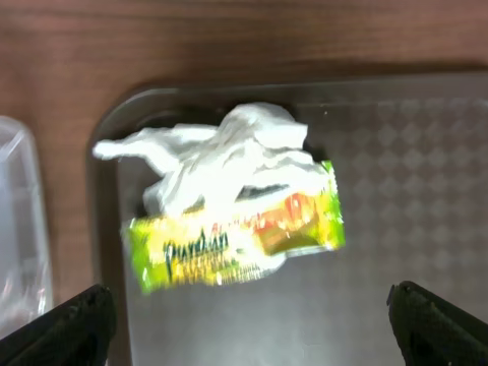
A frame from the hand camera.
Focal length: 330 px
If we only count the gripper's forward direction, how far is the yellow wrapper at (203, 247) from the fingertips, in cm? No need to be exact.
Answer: 9
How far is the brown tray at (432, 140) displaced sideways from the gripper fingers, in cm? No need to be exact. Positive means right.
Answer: 12
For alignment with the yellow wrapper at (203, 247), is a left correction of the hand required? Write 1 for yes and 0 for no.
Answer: 1
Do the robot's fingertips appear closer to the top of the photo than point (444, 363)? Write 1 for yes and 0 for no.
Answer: 1
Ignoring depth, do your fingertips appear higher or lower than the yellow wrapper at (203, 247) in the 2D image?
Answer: lower
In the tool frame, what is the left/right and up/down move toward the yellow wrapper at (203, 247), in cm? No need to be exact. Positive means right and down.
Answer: [-3, 5]
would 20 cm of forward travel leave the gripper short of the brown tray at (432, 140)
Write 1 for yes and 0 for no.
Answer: 0
